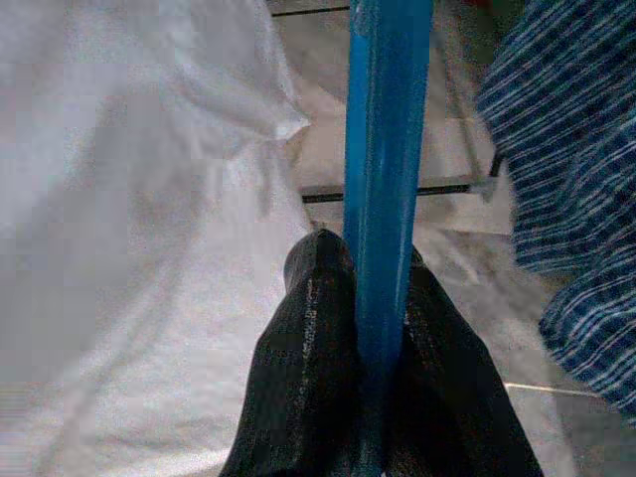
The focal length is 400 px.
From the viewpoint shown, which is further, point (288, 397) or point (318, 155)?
point (318, 155)

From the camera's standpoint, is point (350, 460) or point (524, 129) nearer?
point (350, 460)

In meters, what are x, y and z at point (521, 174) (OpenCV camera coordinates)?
(0.232, -0.066, 0.460)

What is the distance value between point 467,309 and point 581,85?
500 mm

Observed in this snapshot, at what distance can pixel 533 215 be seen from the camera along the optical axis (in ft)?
1.491

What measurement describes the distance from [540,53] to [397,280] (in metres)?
0.452

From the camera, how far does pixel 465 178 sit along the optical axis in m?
0.892

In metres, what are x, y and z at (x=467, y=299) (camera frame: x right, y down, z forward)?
(0.292, 0.134, 0.791)

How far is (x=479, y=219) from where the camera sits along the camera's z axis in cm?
85.6

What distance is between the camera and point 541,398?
0.702 metres

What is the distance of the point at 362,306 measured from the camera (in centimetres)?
6.0

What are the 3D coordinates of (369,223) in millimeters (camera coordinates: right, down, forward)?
(7, -1, 57)

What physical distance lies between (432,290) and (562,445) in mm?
794

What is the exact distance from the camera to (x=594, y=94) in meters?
0.369

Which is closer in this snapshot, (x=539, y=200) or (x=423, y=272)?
(x=423, y=272)

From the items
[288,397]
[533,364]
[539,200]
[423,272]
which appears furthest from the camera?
[533,364]

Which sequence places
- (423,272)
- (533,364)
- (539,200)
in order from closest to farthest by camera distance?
(423,272)
(539,200)
(533,364)

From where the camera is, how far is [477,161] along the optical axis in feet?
2.975

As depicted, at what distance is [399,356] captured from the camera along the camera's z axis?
2.41 inches

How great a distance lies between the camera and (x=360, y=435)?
0.064 metres

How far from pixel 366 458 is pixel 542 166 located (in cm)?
44.9

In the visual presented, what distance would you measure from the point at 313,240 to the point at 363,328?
0.114ft

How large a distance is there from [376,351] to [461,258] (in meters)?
0.816
